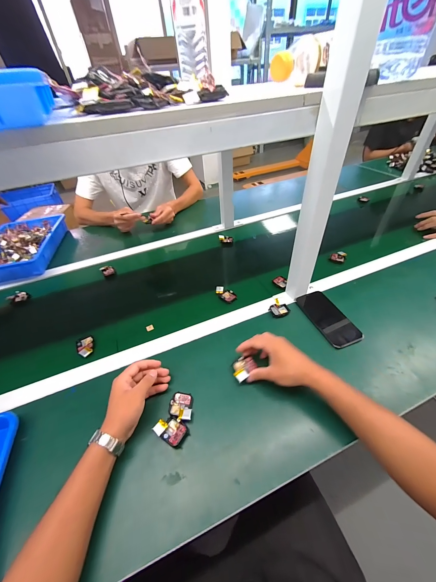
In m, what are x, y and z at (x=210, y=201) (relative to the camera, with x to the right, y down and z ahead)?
(-0.036, -0.409, 1.056)

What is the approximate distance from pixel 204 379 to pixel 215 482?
164 millimetres

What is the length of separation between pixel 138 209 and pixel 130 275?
31.9 centimetres

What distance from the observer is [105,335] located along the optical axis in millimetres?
560

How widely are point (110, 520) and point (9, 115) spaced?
19.76 inches

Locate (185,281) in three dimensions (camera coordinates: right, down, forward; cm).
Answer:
(-16.9, -4.8, 120.5)

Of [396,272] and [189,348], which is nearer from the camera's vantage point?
[189,348]

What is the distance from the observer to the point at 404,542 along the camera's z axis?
1.771 feet

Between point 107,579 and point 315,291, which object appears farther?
point 315,291

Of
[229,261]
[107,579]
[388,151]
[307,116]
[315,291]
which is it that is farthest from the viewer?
[388,151]

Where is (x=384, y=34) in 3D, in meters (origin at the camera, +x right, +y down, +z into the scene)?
(0.250, -0.386, 0.346)

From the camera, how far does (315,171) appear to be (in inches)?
15.75

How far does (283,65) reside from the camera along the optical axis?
39.1 cm

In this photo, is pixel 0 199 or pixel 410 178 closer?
pixel 410 178

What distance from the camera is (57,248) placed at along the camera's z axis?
873 millimetres

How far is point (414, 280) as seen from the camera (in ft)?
1.978

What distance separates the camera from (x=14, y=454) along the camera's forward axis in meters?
0.372

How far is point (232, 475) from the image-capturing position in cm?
35.2

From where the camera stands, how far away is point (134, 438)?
0.380 meters

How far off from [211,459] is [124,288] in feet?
2.929

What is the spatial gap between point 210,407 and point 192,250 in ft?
3.235

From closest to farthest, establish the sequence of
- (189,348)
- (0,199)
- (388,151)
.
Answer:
(189,348), (388,151), (0,199)

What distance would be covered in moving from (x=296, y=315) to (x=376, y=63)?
46.6cm
